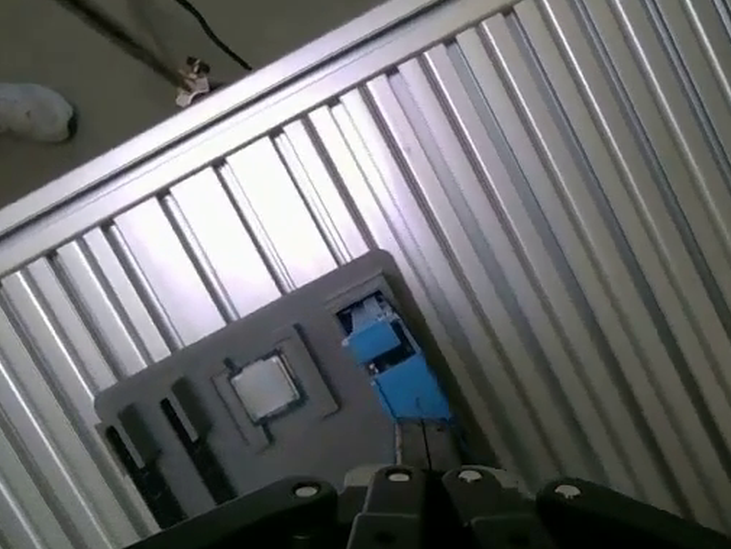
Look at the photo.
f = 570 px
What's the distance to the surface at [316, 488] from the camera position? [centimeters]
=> Roughly 11.6 centimeters
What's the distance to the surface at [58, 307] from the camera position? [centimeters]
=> Roughly 35.7 centimeters
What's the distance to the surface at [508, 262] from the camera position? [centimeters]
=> Roughly 35.5 centimeters
